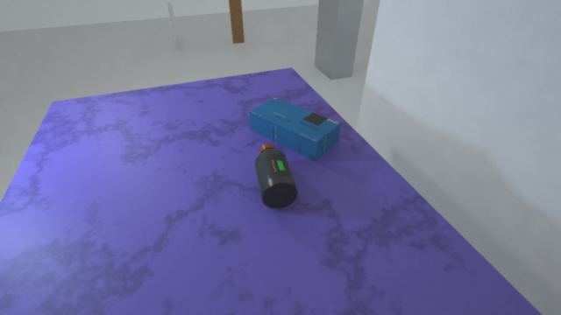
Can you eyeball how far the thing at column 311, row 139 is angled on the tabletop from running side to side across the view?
Approximately 40°.
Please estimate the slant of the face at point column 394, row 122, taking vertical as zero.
Approximately 0°.
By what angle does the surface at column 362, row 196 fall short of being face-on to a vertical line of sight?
Approximately 0°.
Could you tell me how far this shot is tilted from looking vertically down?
Approximately 51°.
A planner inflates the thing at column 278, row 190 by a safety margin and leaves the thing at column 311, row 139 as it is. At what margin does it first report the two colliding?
Approximately 4.5 cm.
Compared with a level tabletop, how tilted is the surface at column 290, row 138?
Approximately 90°.
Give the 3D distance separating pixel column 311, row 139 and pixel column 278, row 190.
Approximately 13.7 cm.
